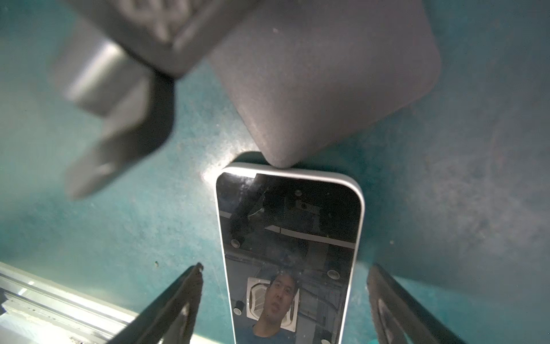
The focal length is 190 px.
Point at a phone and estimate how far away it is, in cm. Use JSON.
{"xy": [291, 215], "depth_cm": 9.5}
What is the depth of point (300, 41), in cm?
7.2
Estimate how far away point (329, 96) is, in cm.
7.7
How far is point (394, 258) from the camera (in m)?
0.098
